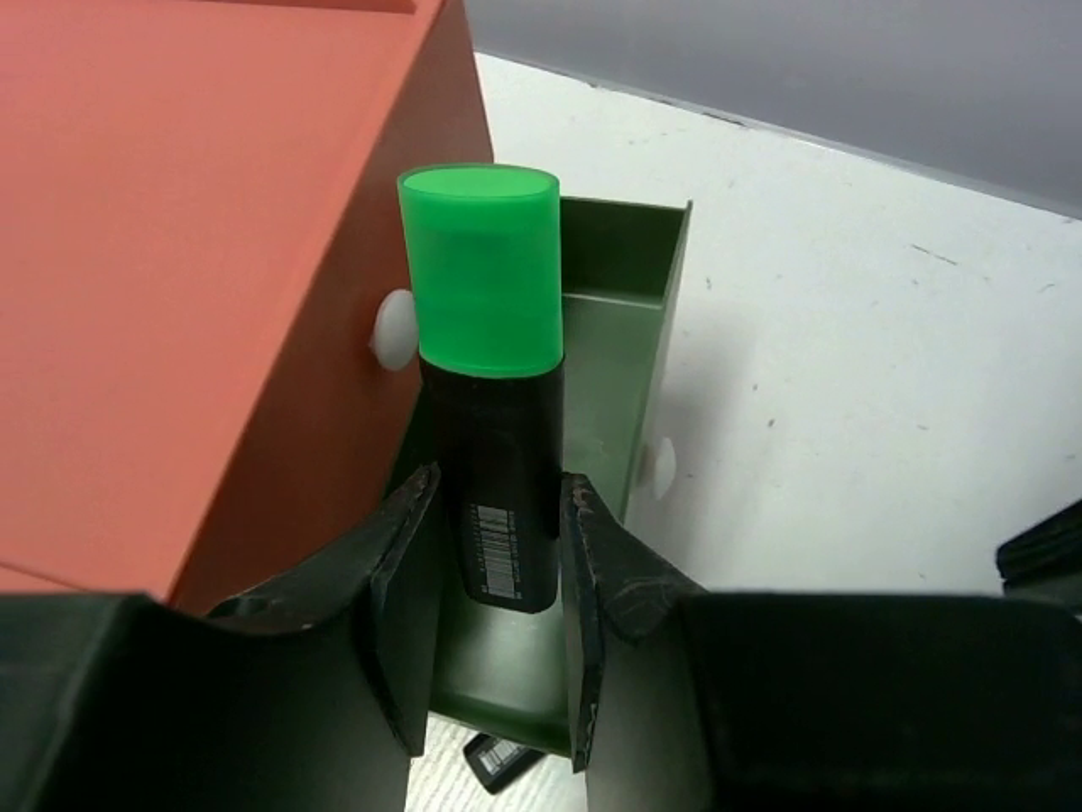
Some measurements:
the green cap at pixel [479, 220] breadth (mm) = 25
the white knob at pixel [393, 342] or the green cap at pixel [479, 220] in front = green cap
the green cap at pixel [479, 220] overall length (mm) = 36
